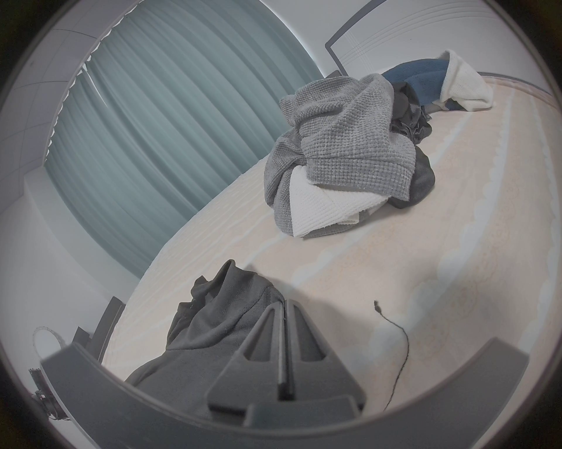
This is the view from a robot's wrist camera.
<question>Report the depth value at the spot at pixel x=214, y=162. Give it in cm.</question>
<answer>It's roughly 118.5 centimeters from the lens.</answer>
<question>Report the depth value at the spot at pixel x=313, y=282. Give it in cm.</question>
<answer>It's roughly 12.1 centimeters from the lens.</answer>
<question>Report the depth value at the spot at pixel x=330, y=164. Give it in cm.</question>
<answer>It's roughly 10.6 centimeters from the lens.</answer>
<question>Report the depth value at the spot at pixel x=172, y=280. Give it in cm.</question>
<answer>It's roughly 34.6 centimeters from the lens.</answer>
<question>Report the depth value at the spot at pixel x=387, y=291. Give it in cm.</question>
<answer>It's roughly 8.1 centimeters from the lens.</answer>
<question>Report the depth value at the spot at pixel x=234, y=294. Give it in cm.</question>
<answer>It's roughly 13.8 centimeters from the lens.</answer>
